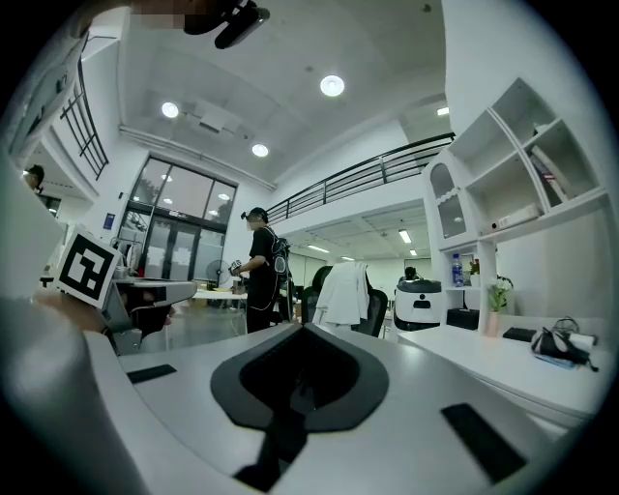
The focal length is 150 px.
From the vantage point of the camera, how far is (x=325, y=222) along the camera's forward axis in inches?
130.24

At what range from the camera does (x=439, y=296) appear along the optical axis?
3.550 ft

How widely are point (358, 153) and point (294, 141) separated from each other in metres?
2.422

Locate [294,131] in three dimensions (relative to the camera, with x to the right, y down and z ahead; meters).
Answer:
(-0.453, -3.857, 3.977)

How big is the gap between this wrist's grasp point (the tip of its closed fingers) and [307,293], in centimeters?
86.0

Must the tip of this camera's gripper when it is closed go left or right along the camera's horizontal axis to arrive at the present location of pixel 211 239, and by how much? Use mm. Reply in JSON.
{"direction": "left", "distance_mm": 3055}

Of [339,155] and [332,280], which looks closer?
[332,280]

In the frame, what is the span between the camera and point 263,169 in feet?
16.113

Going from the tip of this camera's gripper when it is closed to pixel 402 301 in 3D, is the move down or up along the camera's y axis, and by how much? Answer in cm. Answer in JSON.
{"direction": "down", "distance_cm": 47.6}

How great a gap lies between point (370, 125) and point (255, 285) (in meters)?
4.671

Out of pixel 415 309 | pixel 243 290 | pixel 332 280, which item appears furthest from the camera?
pixel 243 290

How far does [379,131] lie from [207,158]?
16.346ft

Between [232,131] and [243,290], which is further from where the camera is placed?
[232,131]

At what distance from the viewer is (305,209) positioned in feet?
13.207

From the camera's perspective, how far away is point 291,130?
3.933 metres

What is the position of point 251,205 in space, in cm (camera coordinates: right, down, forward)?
(-200.0, -155.4, 486.0)

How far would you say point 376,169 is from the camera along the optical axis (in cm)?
280.8

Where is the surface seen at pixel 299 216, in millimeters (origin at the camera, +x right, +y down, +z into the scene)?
(-244, -890, 3842)

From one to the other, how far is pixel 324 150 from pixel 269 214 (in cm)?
286.8

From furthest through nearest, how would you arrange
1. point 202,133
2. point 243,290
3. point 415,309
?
point 202,133, point 243,290, point 415,309

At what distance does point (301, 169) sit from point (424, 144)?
12.049 ft

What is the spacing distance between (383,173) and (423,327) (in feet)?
9.432

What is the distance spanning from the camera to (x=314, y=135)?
3.998 metres

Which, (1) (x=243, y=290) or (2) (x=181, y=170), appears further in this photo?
(2) (x=181, y=170)

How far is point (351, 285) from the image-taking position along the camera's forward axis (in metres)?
0.743

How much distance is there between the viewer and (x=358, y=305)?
68.2 centimetres

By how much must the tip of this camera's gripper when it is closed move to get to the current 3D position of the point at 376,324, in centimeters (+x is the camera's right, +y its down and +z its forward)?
(36.8, 34.5, 57.5)
